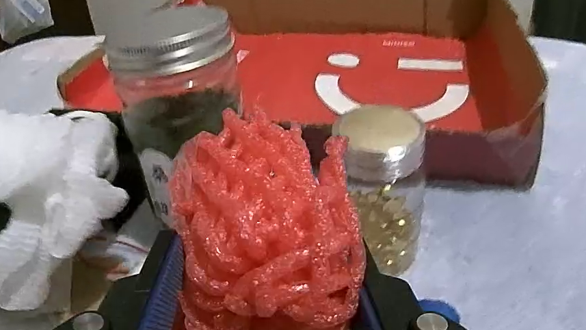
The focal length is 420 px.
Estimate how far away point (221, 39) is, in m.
0.17
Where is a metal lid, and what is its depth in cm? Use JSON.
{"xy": [182, 38], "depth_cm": 15.8}
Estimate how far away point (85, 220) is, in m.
0.15
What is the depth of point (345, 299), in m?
0.09
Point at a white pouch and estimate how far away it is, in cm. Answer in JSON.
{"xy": [22, 1], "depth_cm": 124.8}
